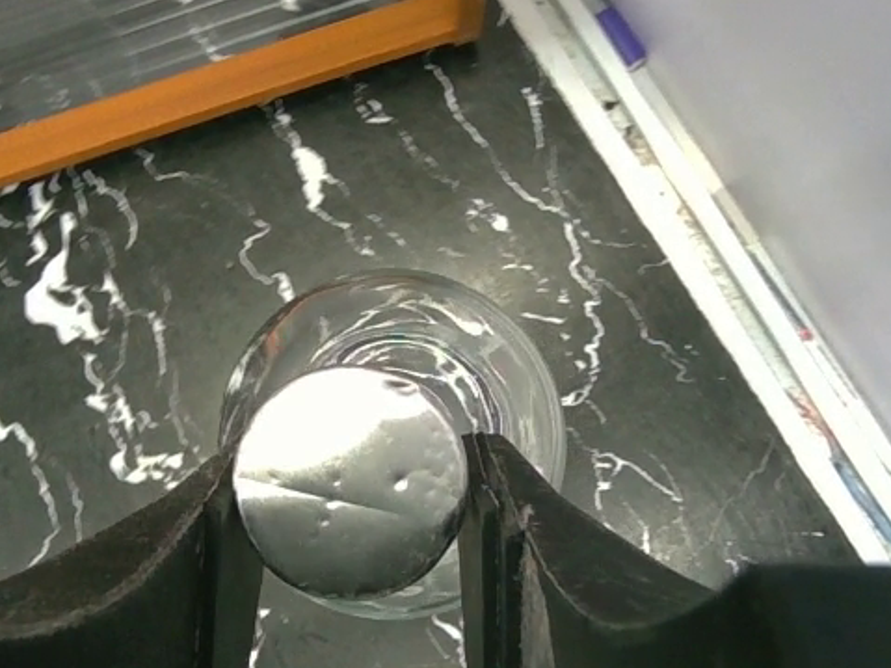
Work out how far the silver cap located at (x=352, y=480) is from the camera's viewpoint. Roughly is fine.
12 centimeters.
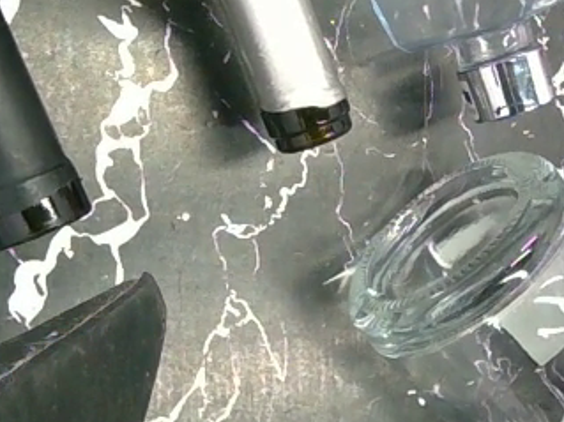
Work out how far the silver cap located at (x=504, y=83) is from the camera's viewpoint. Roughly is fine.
28 centimeters.
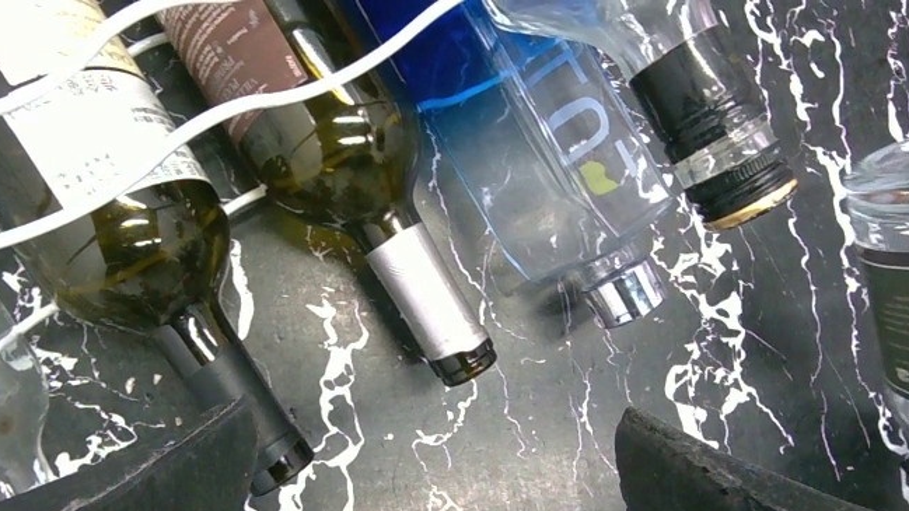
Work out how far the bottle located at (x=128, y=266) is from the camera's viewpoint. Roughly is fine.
22 centimeters.
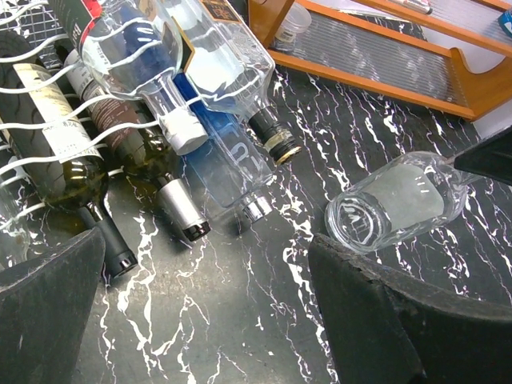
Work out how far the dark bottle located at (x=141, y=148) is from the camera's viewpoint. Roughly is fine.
38 centimeters.
